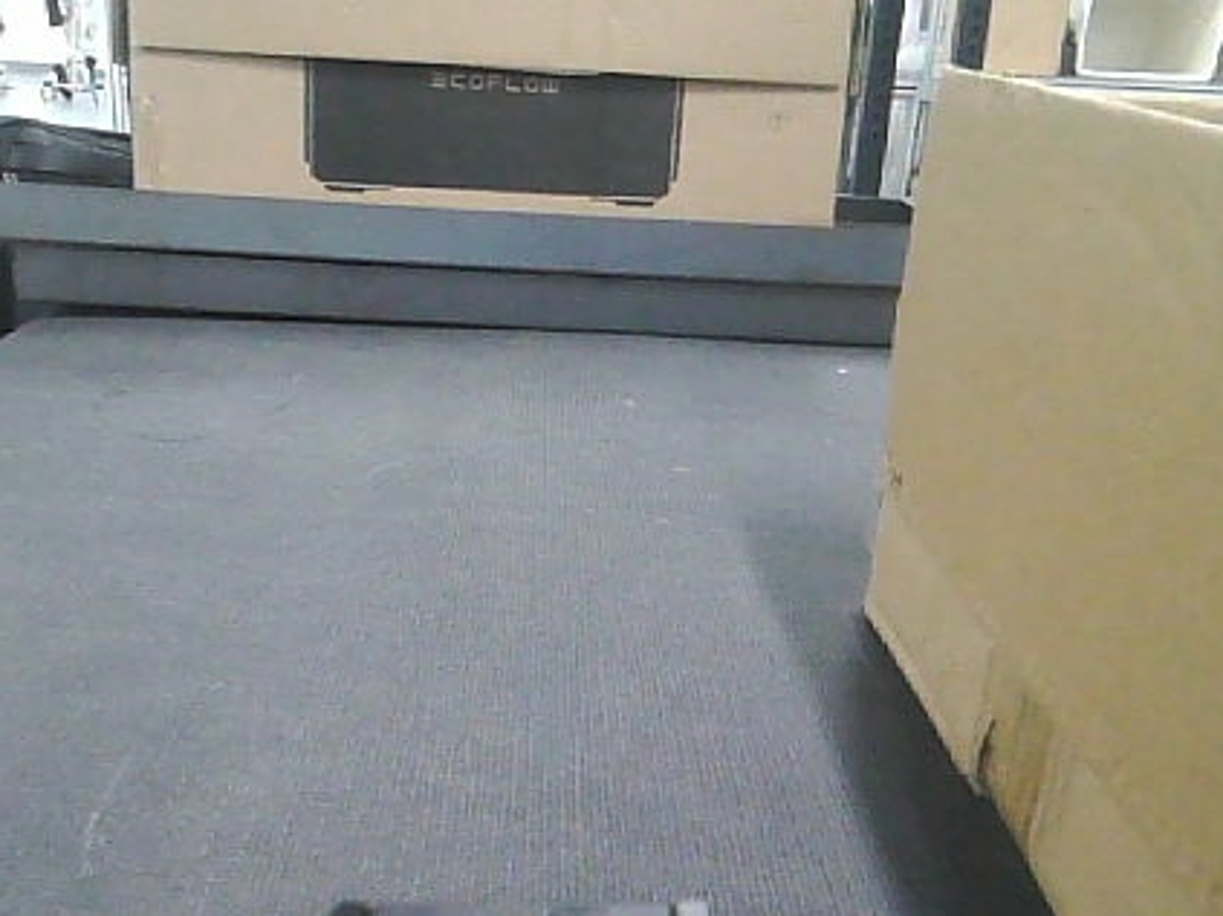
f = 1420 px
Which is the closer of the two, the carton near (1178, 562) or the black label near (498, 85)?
carton
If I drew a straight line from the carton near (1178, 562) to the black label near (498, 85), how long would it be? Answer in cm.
70.5
